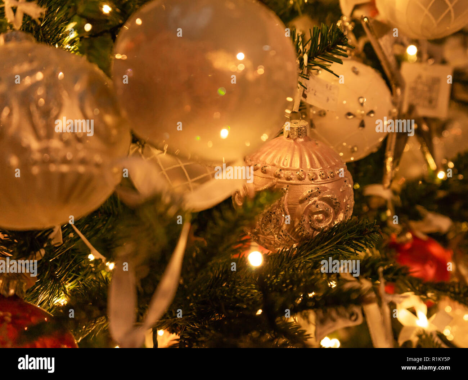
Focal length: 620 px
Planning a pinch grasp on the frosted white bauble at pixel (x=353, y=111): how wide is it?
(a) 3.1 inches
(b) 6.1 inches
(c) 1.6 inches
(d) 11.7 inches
(a)
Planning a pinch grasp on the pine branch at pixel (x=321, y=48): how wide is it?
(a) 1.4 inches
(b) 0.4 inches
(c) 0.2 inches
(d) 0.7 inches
(a)
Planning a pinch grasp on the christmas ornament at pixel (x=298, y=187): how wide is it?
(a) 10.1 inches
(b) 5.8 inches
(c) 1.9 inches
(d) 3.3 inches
(d)
